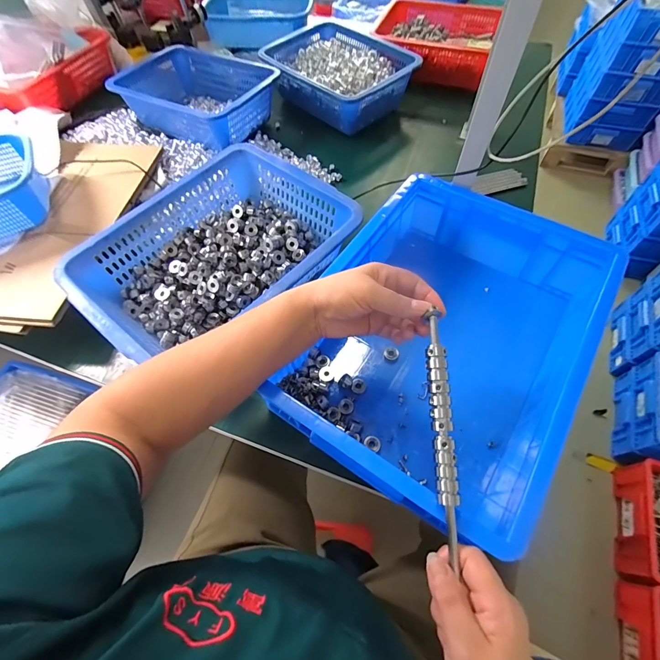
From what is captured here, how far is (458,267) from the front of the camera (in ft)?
1.864

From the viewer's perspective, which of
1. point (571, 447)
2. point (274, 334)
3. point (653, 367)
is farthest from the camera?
point (571, 447)

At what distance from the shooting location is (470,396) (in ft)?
1.470

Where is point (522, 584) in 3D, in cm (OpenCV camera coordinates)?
(59.1, 78.2, 106.7)

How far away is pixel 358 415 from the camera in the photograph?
449 millimetres

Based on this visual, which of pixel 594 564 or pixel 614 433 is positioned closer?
pixel 594 564

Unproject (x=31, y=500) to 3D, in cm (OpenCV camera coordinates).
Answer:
(-17.9, 10.2, 20.8)

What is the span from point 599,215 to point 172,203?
2273 mm

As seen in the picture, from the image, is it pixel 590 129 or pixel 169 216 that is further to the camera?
pixel 590 129

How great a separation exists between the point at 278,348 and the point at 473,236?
37.7cm

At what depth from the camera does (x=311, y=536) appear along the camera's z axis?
574 millimetres

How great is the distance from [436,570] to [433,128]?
84.2cm

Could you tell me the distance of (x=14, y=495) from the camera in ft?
0.690

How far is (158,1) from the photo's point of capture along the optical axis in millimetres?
953

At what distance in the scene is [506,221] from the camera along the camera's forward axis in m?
0.493

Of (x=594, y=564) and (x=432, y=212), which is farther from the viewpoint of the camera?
(x=594, y=564)

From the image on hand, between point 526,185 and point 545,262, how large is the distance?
25.6 centimetres

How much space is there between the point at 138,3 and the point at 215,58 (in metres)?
0.255

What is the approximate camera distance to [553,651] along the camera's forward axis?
963 mm

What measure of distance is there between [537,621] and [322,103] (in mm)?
1488

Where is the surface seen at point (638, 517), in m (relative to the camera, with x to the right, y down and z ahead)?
(0.844, 0.513, 0.952)

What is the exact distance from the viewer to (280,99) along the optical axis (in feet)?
2.744

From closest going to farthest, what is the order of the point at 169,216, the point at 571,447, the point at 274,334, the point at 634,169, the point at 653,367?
the point at 274,334, the point at 169,216, the point at 653,367, the point at 571,447, the point at 634,169
